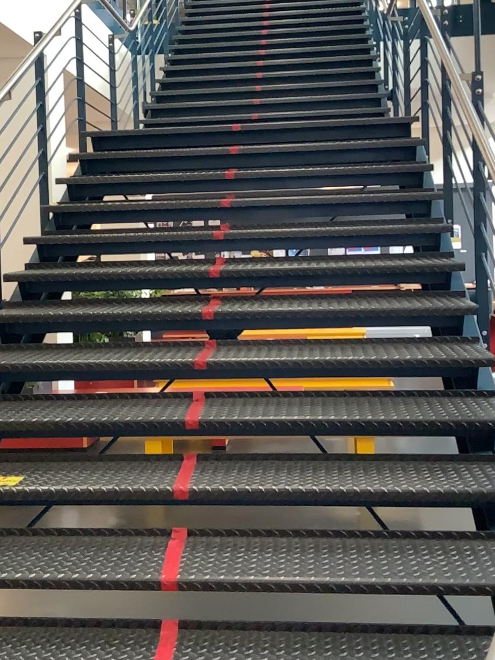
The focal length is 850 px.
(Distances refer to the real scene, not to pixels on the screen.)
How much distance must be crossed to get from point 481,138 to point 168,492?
1.70 metres

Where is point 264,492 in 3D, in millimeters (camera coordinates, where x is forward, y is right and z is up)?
(3017, 58, -557)

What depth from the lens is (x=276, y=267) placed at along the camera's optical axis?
412 cm

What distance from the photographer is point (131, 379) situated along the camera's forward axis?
11.5 ft

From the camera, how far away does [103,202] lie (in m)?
4.64

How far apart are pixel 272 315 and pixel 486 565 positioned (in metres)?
1.47

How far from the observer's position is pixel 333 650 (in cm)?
248

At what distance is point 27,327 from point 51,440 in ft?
2.31

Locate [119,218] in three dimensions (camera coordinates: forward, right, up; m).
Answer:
(4.51, -0.68, 0.59)

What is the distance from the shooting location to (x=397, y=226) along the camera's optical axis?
440cm

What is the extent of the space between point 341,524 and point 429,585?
0.38 m

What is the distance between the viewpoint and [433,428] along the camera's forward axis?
3.20 metres

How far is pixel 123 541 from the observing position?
111 inches

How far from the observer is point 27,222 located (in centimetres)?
436

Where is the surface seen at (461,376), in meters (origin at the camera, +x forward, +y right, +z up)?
(3.38, 0.83, -0.18)

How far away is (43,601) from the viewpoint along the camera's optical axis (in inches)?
103
